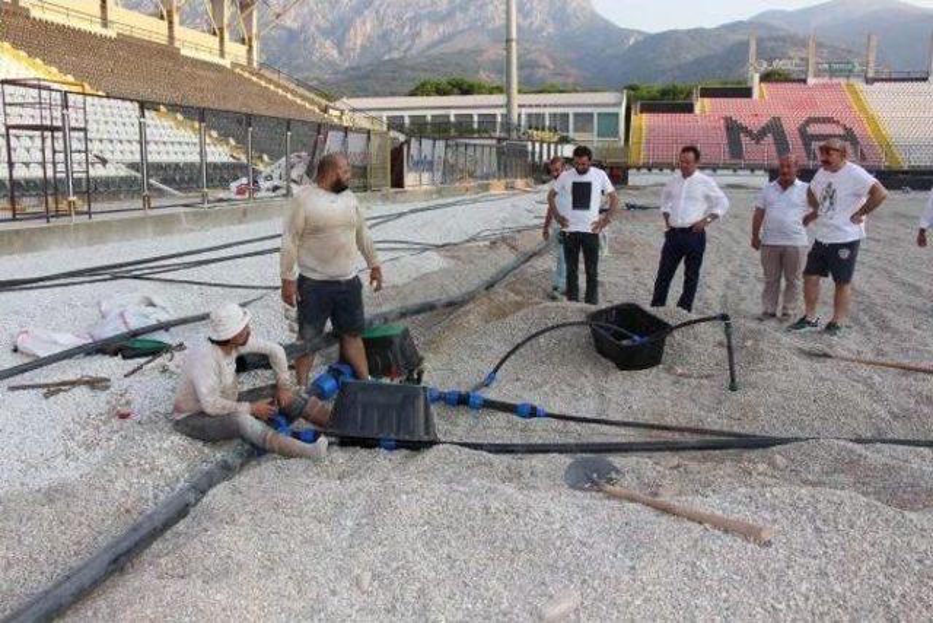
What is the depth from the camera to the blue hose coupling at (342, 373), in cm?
633.2
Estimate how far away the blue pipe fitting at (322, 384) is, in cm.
605.3
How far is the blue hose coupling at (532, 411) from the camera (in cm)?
585.9
